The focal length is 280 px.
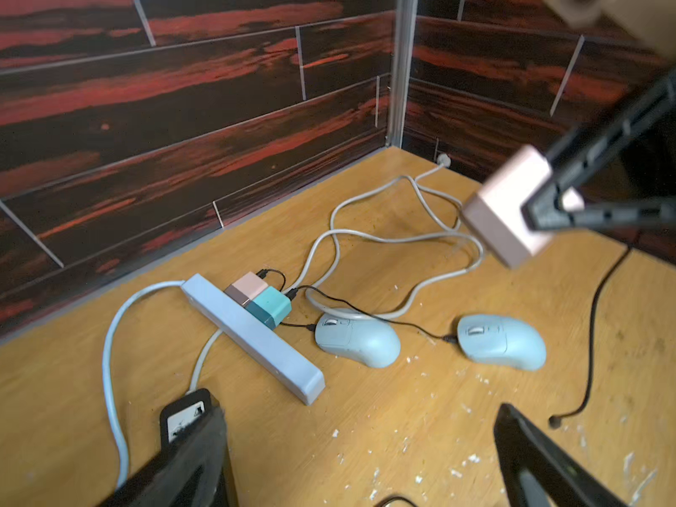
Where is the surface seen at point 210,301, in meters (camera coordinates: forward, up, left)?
(0.362, -0.057, 0.157)

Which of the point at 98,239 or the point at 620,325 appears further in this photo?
the point at 98,239

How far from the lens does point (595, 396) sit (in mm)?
307

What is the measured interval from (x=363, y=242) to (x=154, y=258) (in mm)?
355

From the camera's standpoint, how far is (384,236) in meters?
0.51

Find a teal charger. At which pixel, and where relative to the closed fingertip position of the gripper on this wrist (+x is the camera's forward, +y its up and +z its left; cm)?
(272, 307), offset (26.5, -1.2, 8.6)

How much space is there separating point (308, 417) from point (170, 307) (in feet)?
0.84

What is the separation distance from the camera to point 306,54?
51.0cm

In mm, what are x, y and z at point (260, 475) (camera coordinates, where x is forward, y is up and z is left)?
(280, -203, 75)

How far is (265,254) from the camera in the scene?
1.605 feet

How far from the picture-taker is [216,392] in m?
0.34

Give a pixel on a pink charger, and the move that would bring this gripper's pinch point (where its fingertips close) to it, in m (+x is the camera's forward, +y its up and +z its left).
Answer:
(246, 286), offset (0.288, 0.011, 0.125)

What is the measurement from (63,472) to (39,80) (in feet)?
1.24

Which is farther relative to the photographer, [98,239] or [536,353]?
[98,239]

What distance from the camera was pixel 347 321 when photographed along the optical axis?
351 mm

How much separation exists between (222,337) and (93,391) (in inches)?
5.68

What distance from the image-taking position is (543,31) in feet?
1.51

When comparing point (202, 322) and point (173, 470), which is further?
point (202, 322)

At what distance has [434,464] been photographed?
0.28 m

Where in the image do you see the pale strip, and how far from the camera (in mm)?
[254, 338], 329 mm
